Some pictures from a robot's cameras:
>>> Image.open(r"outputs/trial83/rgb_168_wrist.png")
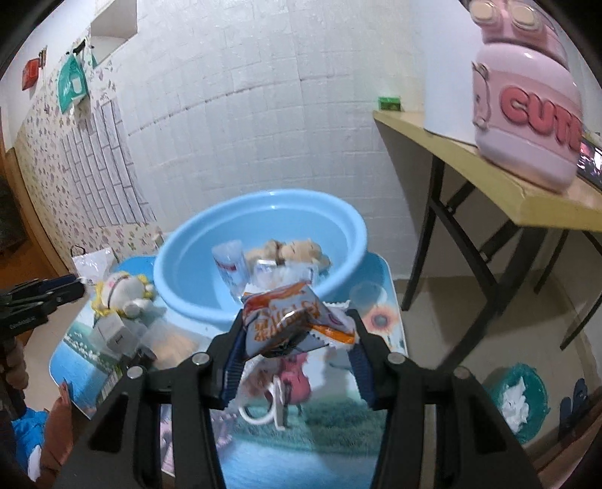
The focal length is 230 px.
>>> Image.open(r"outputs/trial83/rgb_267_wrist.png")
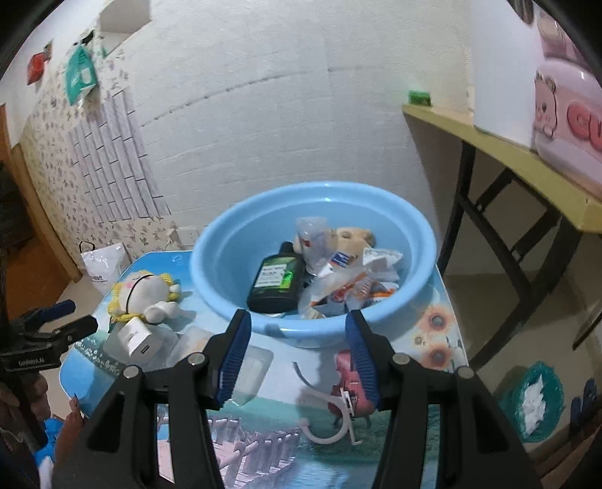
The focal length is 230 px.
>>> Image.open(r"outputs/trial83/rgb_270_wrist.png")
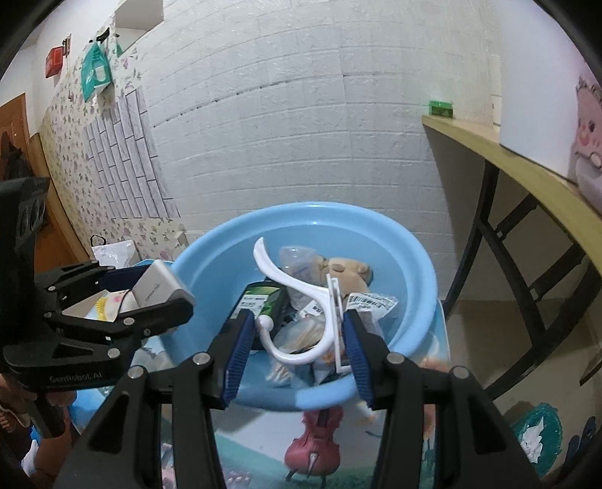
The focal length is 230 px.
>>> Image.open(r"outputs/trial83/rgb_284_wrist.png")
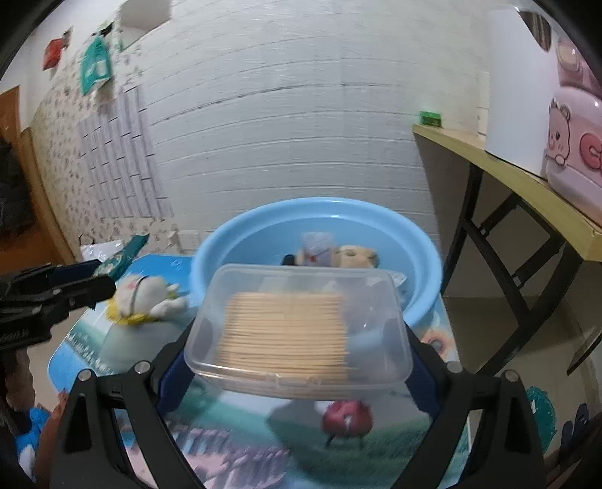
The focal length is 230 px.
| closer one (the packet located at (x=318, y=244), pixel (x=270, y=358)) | pixel (x=270, y=358) |
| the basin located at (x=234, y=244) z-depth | 285 mm |
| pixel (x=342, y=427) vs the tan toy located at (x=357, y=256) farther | the tan toy located at (x=357, y=256) |
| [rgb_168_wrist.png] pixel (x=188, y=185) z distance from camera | 749 mm |
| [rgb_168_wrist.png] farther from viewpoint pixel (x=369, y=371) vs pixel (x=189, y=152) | pixel (x=189, y=152) |
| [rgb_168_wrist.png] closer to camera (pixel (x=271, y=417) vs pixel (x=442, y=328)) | pixel (x=271, y=417) |
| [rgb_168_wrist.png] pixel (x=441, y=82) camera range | 161 mm |
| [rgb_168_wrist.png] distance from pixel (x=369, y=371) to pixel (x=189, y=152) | 818 mm |
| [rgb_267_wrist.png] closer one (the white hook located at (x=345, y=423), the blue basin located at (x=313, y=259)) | the white hook |
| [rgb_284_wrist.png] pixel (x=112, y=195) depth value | 856 mm |
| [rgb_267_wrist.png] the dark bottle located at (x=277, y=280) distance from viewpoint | 272 mm |
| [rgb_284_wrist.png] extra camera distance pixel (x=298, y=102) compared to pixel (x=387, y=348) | 456 mm |
